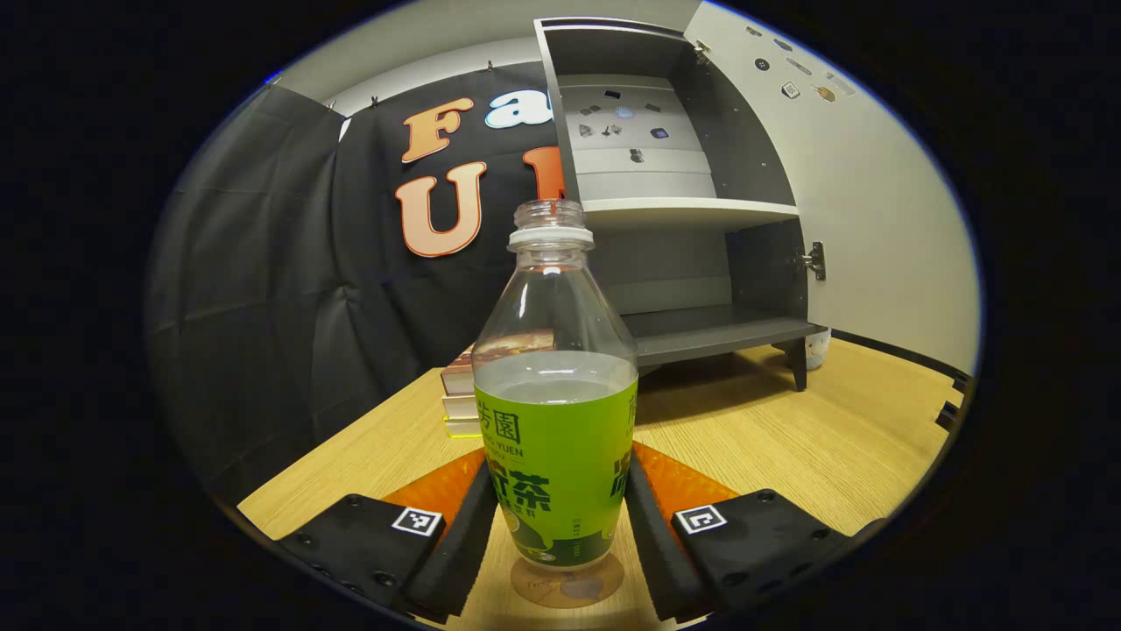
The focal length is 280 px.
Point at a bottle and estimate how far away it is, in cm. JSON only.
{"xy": [554, 386], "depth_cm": 8.4}
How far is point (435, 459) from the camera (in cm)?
31.9
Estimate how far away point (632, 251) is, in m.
0.55
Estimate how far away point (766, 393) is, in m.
0.35
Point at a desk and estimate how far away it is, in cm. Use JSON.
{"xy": [771, 437], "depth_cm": 24.9}
